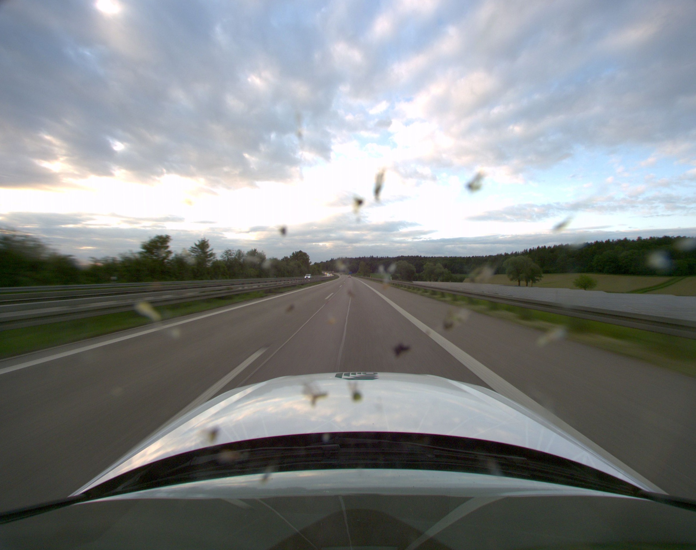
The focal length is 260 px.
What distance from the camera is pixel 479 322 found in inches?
311

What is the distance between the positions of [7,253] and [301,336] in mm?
29746

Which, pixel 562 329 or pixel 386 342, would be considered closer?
pixel 386 342

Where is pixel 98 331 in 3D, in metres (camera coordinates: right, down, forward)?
(-6.91, 1.56, 7.06)

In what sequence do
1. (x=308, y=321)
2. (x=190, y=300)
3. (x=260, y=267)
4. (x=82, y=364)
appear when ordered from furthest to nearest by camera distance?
1. (x=260, y=267)
2. (x=190, y=300)
3. (x=308, y=321)
4. (x=82, y=364)

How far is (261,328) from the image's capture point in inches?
293

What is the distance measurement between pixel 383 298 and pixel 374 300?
1.34m

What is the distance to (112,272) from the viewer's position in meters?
29.3

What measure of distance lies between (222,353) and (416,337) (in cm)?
423

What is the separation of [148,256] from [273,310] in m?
35.1

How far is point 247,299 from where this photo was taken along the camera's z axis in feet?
54.2

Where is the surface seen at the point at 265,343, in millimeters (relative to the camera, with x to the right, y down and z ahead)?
(-1949, 1541, 5803)

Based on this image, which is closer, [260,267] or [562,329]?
[562,329]

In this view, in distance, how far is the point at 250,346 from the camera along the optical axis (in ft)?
18.1

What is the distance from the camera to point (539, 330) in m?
6.76

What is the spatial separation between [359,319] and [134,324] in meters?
7.07

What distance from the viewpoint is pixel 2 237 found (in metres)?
20.5

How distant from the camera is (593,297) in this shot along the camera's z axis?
212 feet

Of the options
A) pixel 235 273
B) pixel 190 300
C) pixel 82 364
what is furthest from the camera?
pixel 235 273

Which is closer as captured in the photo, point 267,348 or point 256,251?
point 267,348

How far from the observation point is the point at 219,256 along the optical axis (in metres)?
58.4

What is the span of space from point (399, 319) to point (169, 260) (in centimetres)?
4114

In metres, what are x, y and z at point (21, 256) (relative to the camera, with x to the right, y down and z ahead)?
(-26.99, -1.38, 21.21)
